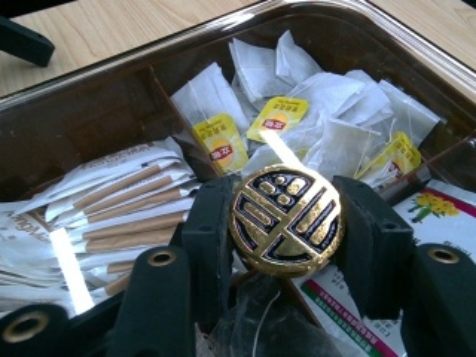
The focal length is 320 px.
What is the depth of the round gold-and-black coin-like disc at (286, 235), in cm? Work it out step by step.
Actual size ≈ 3.2 cm
Endpoints: (286, 165), (286, 277)
Apparent size = 277 − 165 = 112 px
Distance from the camera = focal length × actual size ÷ apparent size = 320 × 3.2 ÷ 112 = 9.1 cm
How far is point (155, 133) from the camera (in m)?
0.20
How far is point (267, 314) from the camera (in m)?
0.11
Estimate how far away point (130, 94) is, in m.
0.18
